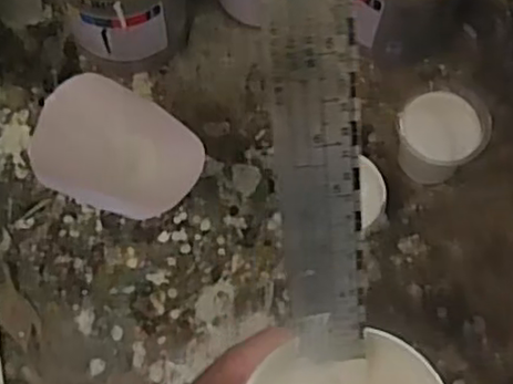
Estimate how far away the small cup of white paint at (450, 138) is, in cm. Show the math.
Endpoints: (439, 90), (439, 183)
Actual size ~ 7.7 cm
Apparent size = 183 - 90 = 93 px
Focal length ~ 720 px
Depth = focal length * actual size / apparent size = 720 * 7.7 / 93 = 59.6 cm
